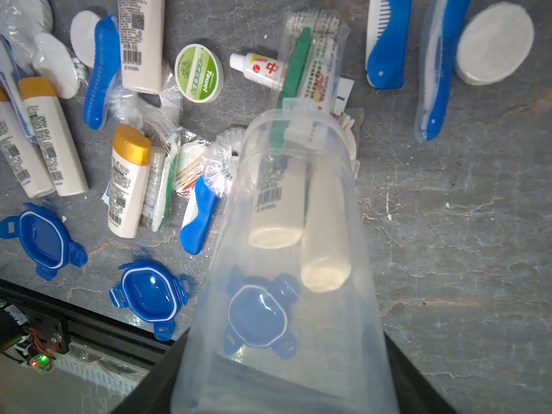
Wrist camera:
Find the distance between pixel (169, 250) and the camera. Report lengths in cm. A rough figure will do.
29 cm or so.
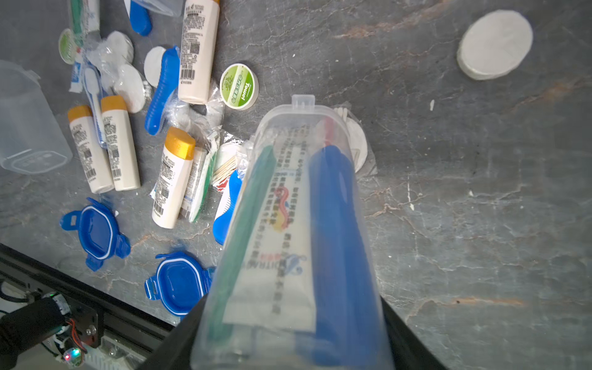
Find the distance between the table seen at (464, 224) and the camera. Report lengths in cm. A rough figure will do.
19 cm or so.
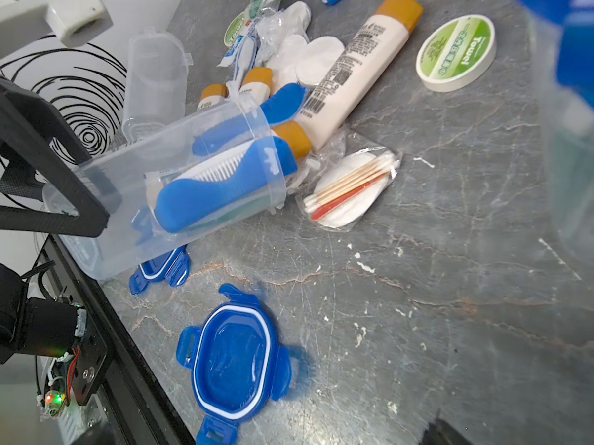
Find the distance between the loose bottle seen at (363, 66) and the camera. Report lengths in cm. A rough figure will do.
25 cm or so.
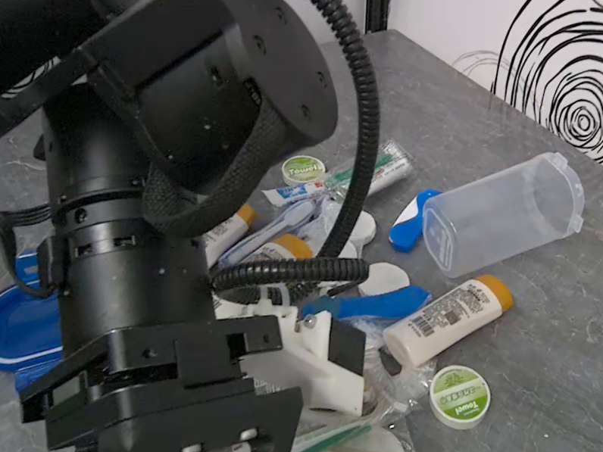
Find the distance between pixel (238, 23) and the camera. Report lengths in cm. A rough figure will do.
18 cm or so.
